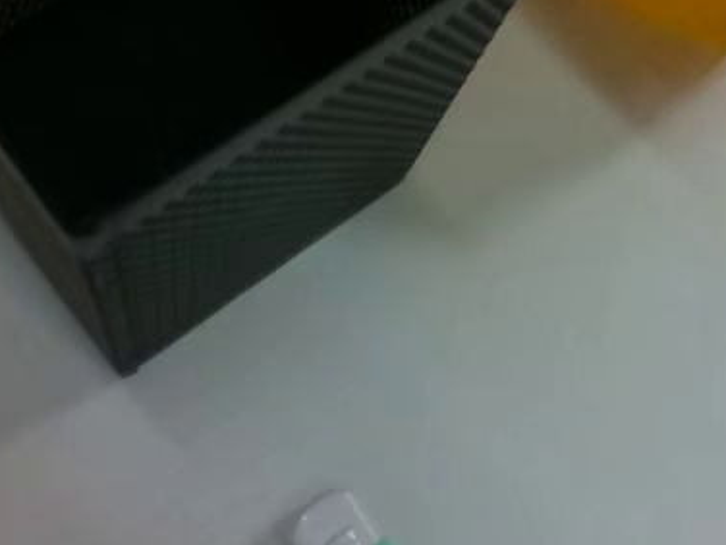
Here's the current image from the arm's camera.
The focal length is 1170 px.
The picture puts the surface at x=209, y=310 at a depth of 22.8 cm.
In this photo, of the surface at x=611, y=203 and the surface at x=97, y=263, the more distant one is the surface at x=611, y=203.
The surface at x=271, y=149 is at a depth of 14.7 cm.
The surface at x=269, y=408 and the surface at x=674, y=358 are 8.5 cm apart.
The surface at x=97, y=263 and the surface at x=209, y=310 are 8.9 cm apart.
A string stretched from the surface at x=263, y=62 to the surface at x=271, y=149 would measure 10.5 cm.
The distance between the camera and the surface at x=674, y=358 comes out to 24.8 cm.
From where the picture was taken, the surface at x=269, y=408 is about 23.3 cm away.
